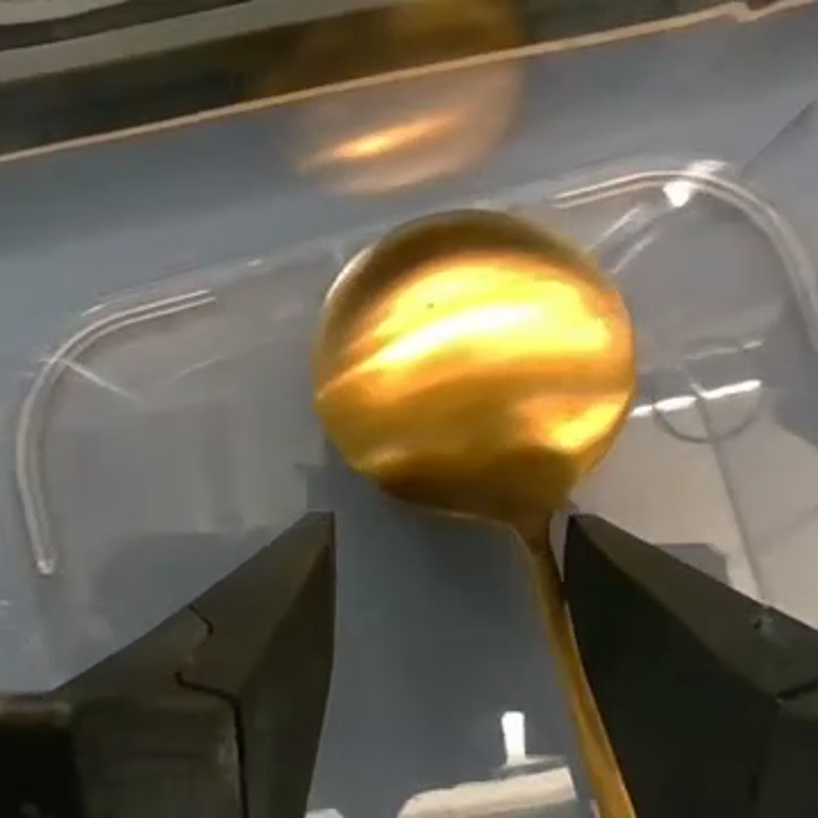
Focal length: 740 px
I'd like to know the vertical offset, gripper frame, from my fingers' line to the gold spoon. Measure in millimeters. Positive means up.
+31

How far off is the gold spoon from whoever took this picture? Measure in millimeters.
96

